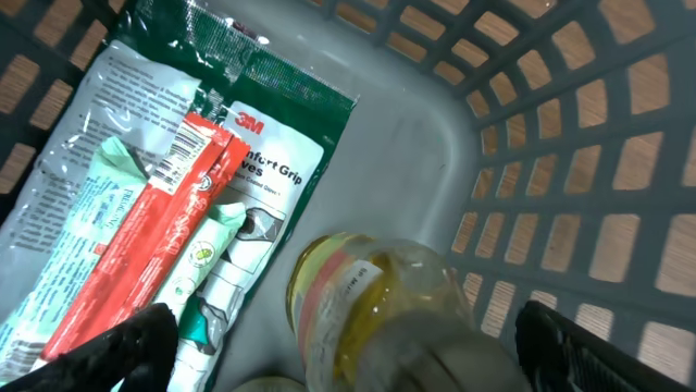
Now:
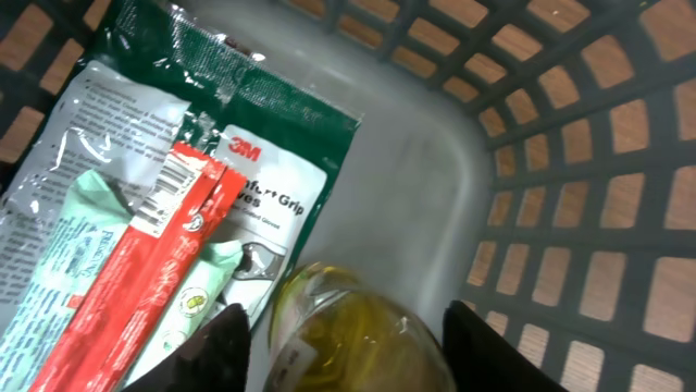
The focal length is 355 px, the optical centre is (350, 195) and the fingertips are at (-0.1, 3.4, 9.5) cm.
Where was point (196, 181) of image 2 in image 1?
[206, 147]
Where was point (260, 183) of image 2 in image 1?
[262, 154]
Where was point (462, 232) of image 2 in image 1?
[448, 205]
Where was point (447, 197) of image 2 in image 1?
[435, 174]
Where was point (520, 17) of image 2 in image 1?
[497, 5]
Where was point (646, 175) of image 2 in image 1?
[603, 147]
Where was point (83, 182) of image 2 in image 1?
[106, 147]
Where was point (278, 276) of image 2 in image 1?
[278, 238]
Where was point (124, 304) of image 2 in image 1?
[142, 251]
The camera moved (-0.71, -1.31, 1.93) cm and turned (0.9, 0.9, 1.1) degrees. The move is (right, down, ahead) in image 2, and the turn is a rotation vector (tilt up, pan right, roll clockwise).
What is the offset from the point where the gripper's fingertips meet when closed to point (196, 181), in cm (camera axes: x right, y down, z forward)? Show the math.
In image 1: (206, 147)
Lens distortion: small
Corrected for the turn = (206, 147) rotated by (-0.9, -0.9, -1.1) degrees = (199, 155)
Disparity in y = 155 - 181 = -26 px
Pixels from centre = 155 - 195 = -40 px
Depth = (focal length * move down - pixels from centre * move ahead) / disparity = (355 * (-1.31) - (-40) * 1.93) / (-26) = (-465.05 - (-77.2)) / (-26) = -387.85 / (-26) = 14.9 cm
Right of the camera = (x - centre x) * depth / focal length = (196 - 350) * 14.9 / 355 = -6.5 cm
Down from the camera = (y - centre y) * depth / focal length = (181 - 195) * 14.9 / 355 = -0.6 cm
Offset = (right, down, depth) - fingertips = (-6.5, -0.6, 14.9) - (-0.1, 3.4, 9.5) = (-6.4, -4.0, 5.4) cm
If I closed now, would that point be between the fingertips? no
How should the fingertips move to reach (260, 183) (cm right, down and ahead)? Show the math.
In image 1: (262, 154)
Lens distortion: small
Corrected for the turn = (262, 154) rotated by (-0.9, -0.9, -1.1) degrees = (255, 161)
Disparity in y = 161 - 183 = -22 px
Pixels from centre = 161 - 195 = -34 px
Depth = (focal length * move down - pixels from centre * move ahead) / disparity = (355 * (-1.31) - (-34) * 1.93) / (-22) = (-465.05 - (-65.62)) / (-22) = -399.43 / (-22) = 18.2 cm
Right of the camera = (x - centre x) * depth / focal length = (260 - 350) * 18.2 / 355 = -4.6 cm
Down from the camera = (y - centre y) * depth / focal length = (183 - 195) * 18.2 / 355 = -0.6 cm
Offset = (right, down, depth) - fingertips = (-4.6, -0.6, 18.2) - (-0.1, 3.4, 9.5) = (-4.5, -4.0, 8.7) cm
If I closed now, would that point be between the fingertips? no
